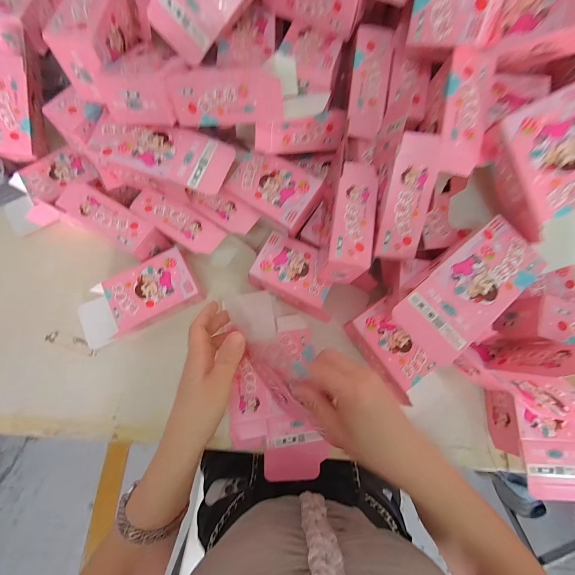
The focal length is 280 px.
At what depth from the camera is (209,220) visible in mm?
359

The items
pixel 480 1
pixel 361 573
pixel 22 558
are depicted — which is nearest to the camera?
pixel 361 573

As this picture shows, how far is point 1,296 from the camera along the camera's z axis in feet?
1.30

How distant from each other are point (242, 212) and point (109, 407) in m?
0.30

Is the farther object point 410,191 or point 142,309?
point 142,309

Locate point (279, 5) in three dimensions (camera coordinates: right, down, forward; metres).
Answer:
(-0.010, -0.356, 0.353)

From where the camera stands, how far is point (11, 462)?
978 millimetres

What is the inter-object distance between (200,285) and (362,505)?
1.279 ft

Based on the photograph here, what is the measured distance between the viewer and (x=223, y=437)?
1.185ft

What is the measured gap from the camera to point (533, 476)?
319mm

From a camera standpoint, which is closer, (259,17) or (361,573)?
(361,573)

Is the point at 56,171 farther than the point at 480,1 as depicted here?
Yes

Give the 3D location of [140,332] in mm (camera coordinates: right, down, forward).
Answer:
(-198, 61, 383)

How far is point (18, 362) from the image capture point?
379mm

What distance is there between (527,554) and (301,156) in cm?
52.3

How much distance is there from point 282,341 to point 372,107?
31.4cm

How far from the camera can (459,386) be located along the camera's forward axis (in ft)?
1.26

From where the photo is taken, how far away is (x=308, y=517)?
0.30 meters

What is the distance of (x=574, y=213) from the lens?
0.27 metres

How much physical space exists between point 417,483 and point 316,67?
43.2 centimetres

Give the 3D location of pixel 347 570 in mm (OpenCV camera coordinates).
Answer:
(46, 219, 220)

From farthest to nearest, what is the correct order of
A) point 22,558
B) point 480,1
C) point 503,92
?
1. point 22,558
2. point 503,92
3. point 480,1

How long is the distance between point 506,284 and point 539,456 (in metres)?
0.21
